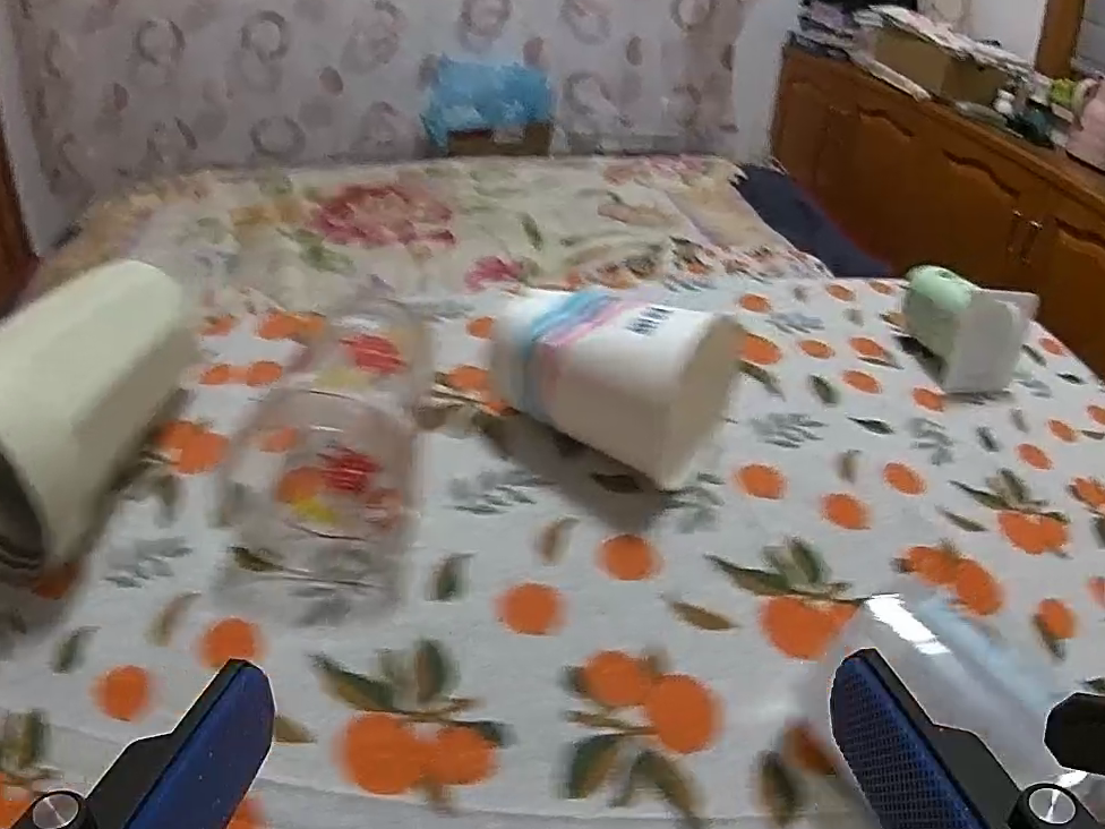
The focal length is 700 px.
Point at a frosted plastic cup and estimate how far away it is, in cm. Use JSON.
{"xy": [640, 377], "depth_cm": 23.8}
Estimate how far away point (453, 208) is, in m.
1.17
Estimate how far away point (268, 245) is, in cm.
104.3
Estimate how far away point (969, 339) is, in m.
0.33
